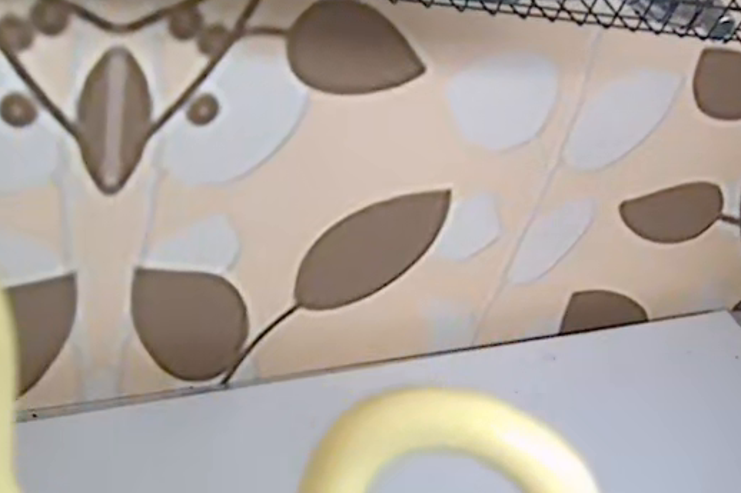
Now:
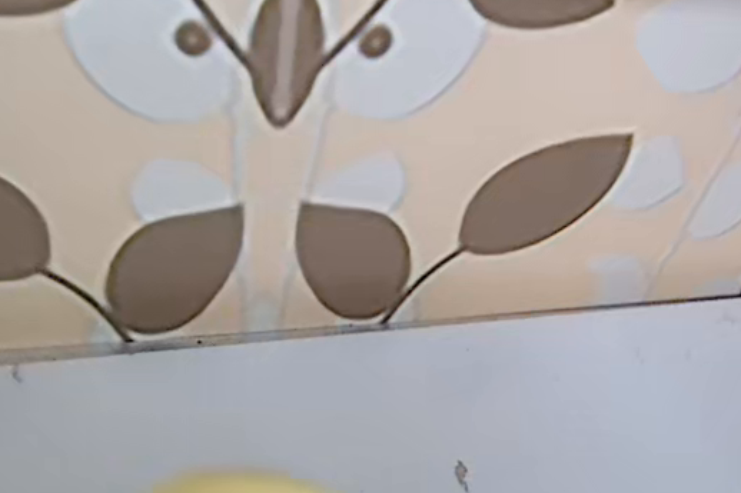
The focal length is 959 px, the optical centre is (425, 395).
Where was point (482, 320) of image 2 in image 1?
[322, 373]
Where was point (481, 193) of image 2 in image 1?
[312, 251]
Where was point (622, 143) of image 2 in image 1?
[442, 199]
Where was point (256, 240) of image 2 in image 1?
[91, 308]
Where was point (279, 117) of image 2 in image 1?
[109, 185]
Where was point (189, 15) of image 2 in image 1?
[13, 87]
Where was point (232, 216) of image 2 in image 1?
[64, 284]
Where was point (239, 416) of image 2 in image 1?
[83, 486]
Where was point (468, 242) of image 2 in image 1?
[303, 298]
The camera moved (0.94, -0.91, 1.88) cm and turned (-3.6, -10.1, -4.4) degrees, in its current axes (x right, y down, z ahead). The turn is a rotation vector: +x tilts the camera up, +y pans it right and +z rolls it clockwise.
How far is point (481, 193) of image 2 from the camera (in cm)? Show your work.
Match in image 1: (312, 251)
Lens distortion: small, but non-square pixels can throw off triangulation
Estimated depth ≈ 56.7 cm
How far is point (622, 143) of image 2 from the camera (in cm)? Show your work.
Match in image 1: (442, 199)
Lens distortion: small, but non-square pixels can throw off triangulation
Estimated depth ≈ 57.1 cm
